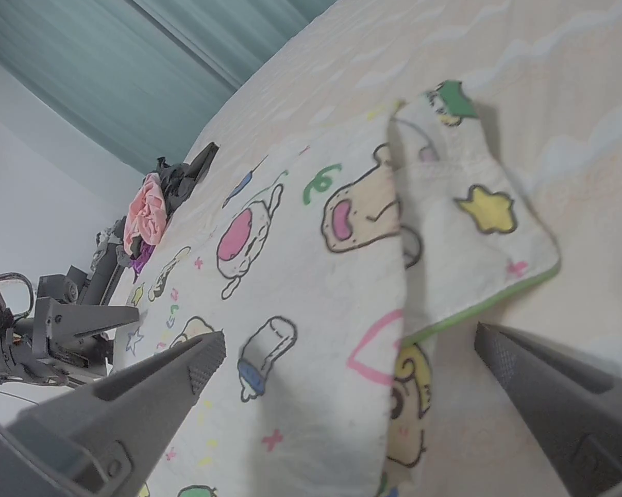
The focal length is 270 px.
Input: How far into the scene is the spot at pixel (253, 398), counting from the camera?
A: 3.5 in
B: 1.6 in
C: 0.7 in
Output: A: 3.5 in
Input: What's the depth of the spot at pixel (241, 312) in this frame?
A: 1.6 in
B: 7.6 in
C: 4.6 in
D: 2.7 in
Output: C: 4.6 in
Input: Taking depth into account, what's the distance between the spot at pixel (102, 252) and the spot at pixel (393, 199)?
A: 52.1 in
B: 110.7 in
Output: B: 110.7 in
